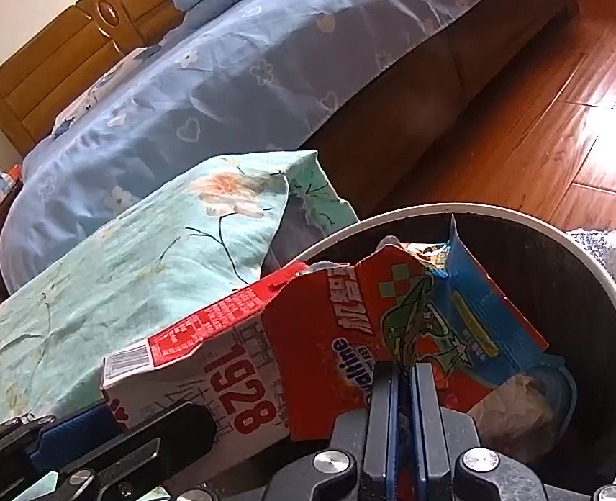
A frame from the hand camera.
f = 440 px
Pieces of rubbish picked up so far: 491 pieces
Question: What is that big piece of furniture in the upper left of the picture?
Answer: It is a bed with a wooden headboard and a blue patterned cover.

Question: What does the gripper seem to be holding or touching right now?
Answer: It seems to be gripping a red piece of printed packaging.

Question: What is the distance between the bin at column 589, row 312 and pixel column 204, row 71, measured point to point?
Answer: 651 mm

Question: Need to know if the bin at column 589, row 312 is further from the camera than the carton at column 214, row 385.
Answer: yes

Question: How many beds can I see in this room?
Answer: Just one

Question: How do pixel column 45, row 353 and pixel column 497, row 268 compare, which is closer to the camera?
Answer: pixel column 497, row 268

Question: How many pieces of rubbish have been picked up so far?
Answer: 491 pieces

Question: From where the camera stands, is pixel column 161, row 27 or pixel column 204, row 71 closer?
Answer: pixel column 204, row 71

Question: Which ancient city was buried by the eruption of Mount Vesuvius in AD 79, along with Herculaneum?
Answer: Pompeii

